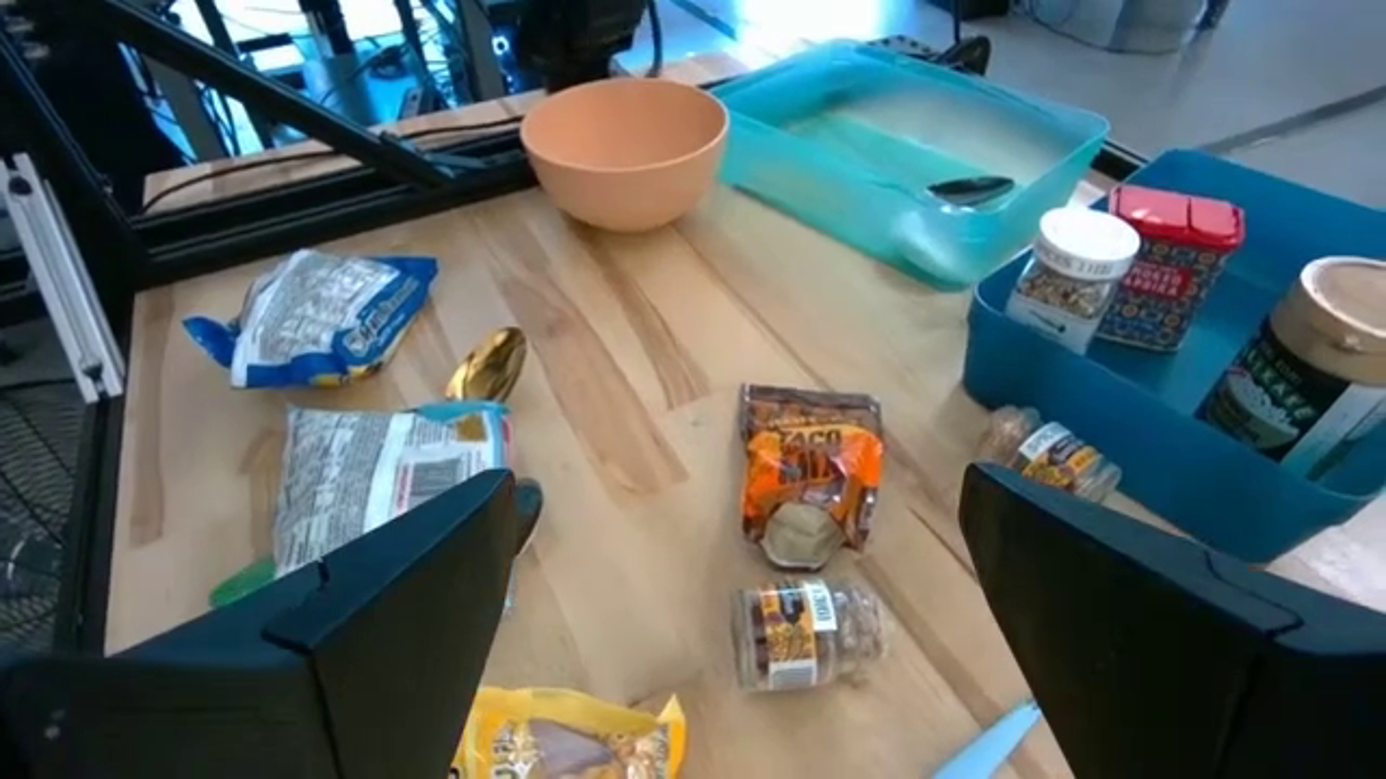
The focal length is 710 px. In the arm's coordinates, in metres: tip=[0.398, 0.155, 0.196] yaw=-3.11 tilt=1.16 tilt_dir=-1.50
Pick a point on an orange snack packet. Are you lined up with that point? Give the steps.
Orange snack packet: pixel (808, 468)
Where the gripper would land if lowered vertically: below the image
Error right in the image ≈ 0.031 m
Error up in the image ≈ 0.152 m
Image right, in the arm's axes = (cos(yaw), sin(yaw)) = (cos(-3.11), sin(-3.11)) = (-1.000, -0.032)
Image up, in the arm's axes = (-sin(yaw), cos(yaw)) = (0.032, -1.000)
Move = error right * image right + error up * image up = 0.031 * (-1.000, -0.032) + 0.152 * (0.032, -1.000) = (-0.026, -0.153) m
Goal = tip + move = (0.398, 0.155) + (-0.026, -0.153) = (0.372, 0.002) m
Length of the move = sqrt((-0.026)^2 + (-0.153)^2) = 0.155 m
Lined up (within 0.02 m)? 0.155 >= 0.02, so no
